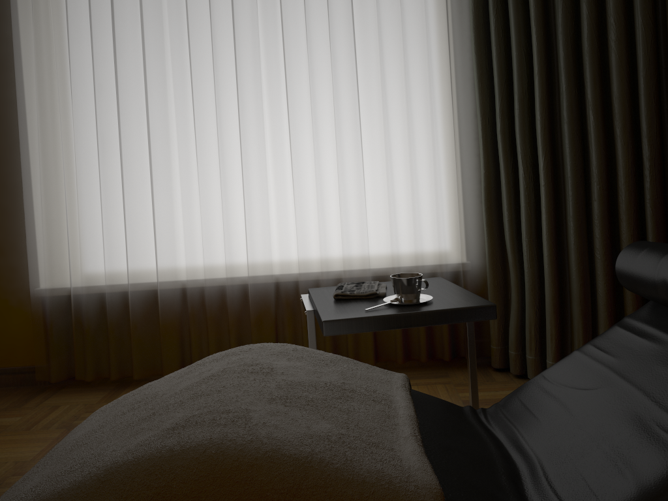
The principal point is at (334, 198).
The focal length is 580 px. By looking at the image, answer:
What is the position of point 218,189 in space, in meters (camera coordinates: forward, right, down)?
(2.71, -0.54, -0.04)

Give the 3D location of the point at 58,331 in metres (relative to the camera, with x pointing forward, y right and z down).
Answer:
(2.73, -1.30, 0.63)

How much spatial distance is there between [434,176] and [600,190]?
721 mm

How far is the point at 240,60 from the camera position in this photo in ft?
8.72

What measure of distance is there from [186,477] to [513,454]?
0.67 m

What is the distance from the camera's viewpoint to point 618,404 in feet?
3.63

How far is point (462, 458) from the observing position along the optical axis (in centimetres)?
108

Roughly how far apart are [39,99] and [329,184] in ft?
4.62

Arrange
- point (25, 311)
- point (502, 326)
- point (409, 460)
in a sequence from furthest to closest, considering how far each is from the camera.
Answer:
point (25, 311)
point (502, 326)
point (409, 460)

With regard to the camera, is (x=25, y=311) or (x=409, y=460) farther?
(x=25, y=311)

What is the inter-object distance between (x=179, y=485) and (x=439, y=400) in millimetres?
720

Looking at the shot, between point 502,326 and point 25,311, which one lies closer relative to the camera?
point 502,326

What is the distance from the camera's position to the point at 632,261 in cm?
132

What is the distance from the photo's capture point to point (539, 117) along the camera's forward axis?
2.31m

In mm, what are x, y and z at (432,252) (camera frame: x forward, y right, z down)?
(2690, 458, 253)

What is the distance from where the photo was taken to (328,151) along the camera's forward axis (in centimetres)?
269

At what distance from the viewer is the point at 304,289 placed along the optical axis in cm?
267

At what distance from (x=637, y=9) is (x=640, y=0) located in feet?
0.10

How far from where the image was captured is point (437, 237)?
2659 millimetres

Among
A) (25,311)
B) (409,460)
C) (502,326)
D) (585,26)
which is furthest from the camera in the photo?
(25,311)

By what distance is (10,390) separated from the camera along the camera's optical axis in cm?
278

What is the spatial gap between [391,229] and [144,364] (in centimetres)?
133
